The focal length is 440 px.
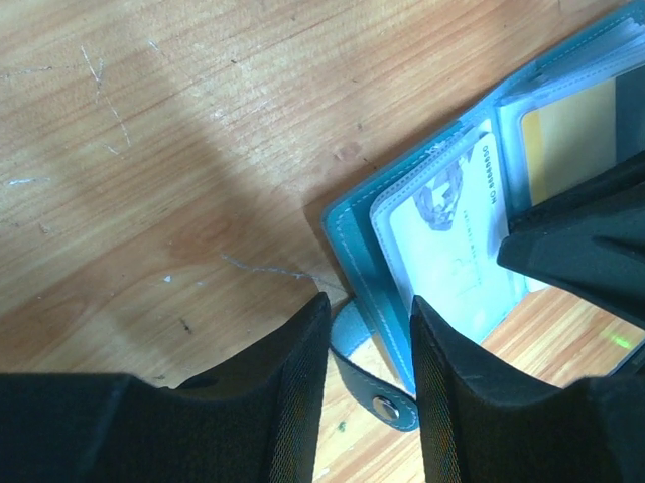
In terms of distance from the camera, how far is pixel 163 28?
0.102 meters

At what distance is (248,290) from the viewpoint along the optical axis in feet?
0.453

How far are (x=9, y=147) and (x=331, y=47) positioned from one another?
79 mm

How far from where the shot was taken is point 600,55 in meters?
0.148

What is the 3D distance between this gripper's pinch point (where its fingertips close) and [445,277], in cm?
3.5

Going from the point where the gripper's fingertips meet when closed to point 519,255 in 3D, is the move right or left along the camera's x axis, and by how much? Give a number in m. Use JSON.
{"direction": "right", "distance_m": 0.059}

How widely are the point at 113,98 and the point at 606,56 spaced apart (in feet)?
0.519

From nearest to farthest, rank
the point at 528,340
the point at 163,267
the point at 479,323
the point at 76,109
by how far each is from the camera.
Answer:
the point at 76,109, the point at 163,267, the point at 479,323, the point at 528,340

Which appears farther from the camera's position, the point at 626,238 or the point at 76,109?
the point at 626,238

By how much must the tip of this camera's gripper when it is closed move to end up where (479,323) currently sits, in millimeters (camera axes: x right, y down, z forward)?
(53, 16, 35)

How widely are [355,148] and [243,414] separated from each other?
0.099 meters

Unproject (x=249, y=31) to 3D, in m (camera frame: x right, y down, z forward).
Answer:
(-0.018, -0.052, 0.110)

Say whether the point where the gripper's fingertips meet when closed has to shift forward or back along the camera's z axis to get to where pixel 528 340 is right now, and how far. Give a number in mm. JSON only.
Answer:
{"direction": "forward", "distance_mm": 78}

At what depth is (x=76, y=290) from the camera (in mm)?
116

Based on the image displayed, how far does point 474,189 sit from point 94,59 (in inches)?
4.66

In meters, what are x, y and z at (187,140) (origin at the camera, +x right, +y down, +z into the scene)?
(-0.033, -0.025, 0.114)

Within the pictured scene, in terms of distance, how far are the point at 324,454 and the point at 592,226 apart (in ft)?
0.461

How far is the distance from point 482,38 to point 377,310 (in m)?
0.100

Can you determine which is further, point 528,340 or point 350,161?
point 528,340

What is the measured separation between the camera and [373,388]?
0.445 ft

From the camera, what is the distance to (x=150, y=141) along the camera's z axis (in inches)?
4.32

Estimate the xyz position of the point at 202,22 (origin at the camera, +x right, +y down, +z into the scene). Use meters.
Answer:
(-0.028, -0.051, 0.105)

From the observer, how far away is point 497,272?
0.176 metres

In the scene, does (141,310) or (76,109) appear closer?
(76,109)

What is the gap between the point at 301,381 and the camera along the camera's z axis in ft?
0.301

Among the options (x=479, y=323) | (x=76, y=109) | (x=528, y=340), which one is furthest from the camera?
(x=528, y=340)

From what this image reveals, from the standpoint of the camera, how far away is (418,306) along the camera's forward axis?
0.406 feet
